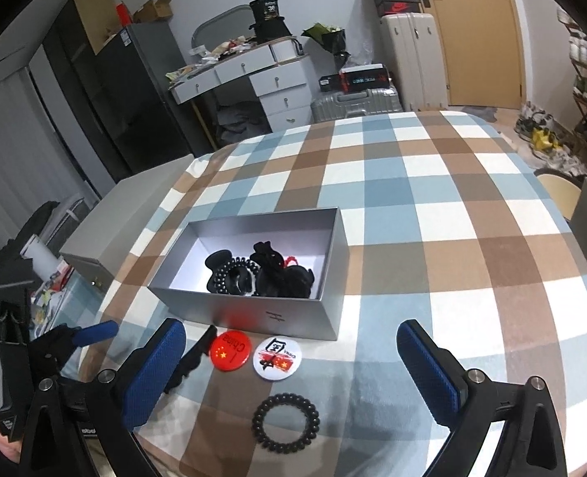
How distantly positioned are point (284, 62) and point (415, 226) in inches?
56.84

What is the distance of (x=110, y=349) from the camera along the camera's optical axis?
10.16 inches

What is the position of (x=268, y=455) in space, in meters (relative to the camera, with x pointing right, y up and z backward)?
(-0.019, -0.161, -0.137)

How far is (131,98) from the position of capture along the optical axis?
1492mm

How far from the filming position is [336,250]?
0.660 ft

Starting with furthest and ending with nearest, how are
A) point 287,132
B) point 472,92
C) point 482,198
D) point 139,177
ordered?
1. point 472,92
2. point 139,177
3. point 287,132
4. point 482,198

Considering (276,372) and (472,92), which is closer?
(276,372)

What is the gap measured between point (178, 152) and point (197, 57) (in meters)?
0.791

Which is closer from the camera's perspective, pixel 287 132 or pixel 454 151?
pixel 454 151

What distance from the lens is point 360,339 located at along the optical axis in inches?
7.49

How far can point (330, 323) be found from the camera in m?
0.176

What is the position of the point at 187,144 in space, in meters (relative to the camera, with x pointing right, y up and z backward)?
(-0.821, 0.739, -1.758)

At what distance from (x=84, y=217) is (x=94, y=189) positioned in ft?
5.288

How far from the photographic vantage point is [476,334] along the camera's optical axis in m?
0.154

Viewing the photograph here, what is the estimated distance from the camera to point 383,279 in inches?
8.82

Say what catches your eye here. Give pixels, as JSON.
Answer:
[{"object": "black coil hair tie", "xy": [285, 423]}]

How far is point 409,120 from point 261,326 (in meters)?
0.496

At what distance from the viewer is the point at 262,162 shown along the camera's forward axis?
499mm
